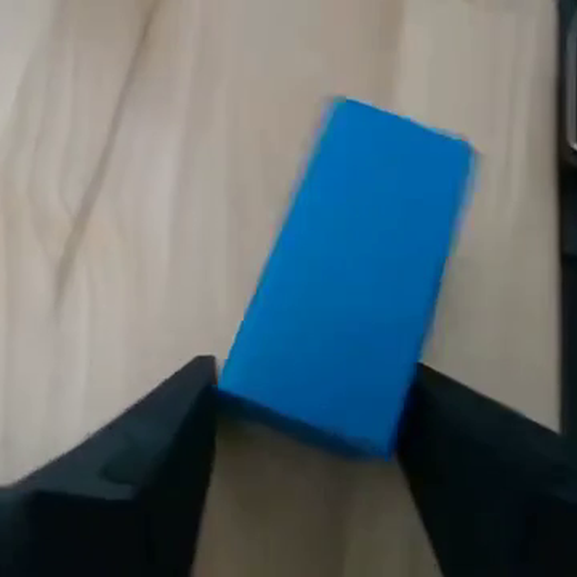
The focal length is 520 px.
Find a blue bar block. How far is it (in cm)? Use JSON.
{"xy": [356, 257], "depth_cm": 9.0}
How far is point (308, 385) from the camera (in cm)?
8.3
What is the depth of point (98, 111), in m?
0.126
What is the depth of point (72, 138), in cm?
12.3
